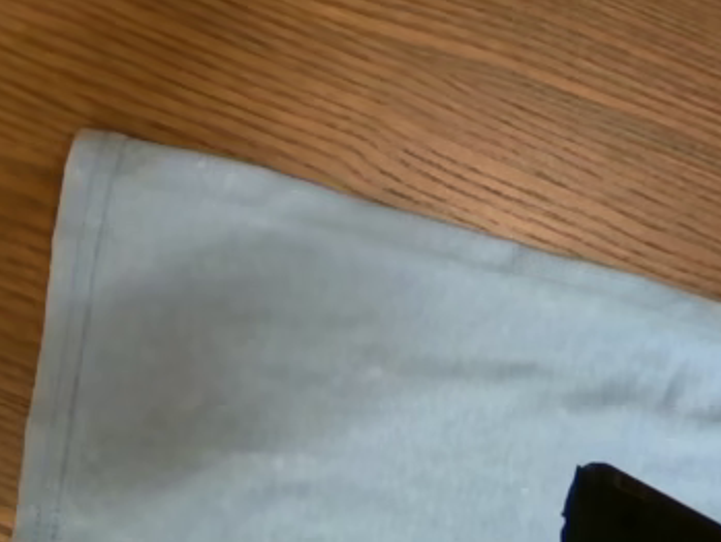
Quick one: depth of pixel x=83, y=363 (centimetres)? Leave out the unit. 22.3
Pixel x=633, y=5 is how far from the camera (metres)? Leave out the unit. 0.241
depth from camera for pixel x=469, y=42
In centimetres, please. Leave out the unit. 23.4
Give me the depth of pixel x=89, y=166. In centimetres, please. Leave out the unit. 21.8
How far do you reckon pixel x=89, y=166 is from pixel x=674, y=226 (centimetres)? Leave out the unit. 20.2
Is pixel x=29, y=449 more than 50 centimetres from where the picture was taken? No.
